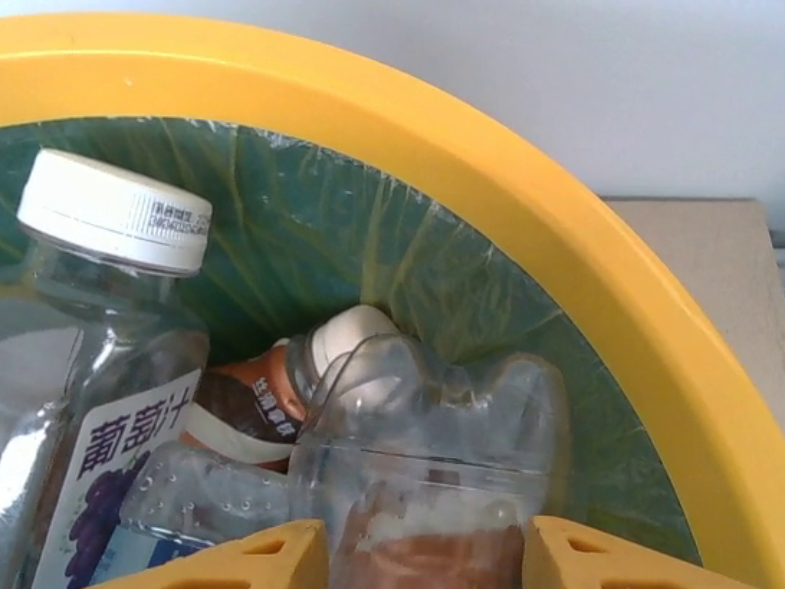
**on the wrist cam picture how far up or down is the bottle @ (86, 351) from where the fingers aim
Reply in plain English.**
To bring the jaws onto the bottle @ (86, 351) vertically in the wrist view, the gripper should travel 0.017 m up.

**Is the bottle @ (86, 351) positioned to the left or right of the gripper in this frame? Reply in plain English.**
To reach the bottle @ (86, 351), the hand has to go left.

**How much should the claw move across and up or down to aim at the bin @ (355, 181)? Reply in plain English.**
In the wrist camera view, aligning the jaws with the bin takes a move of 0.018 m left and 0.045 m up.

**Tell me how much farther the gripper must advance to line up with the bottle @ (86, 351). Reply in plain English.**
Along the gripper's pointing direction, the bottle @ (86, 351) lies ahead of the fingertips by 0.035 m.

**Determine the axial distance between the fingertips and the bin. Reply in plain English.**
The forward offset of the bin from the gripper's fingertips along the tool axis is 0.070 m.

